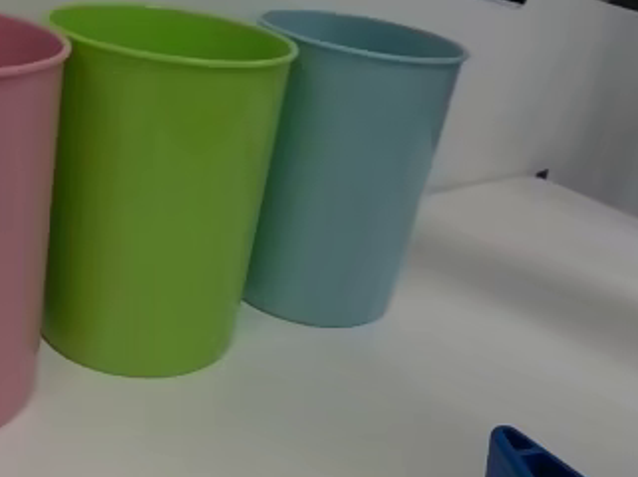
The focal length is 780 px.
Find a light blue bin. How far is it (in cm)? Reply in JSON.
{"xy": [344, 163], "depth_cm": 54.8}
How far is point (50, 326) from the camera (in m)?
0.537
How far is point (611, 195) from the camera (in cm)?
127.2
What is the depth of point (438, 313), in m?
0.646
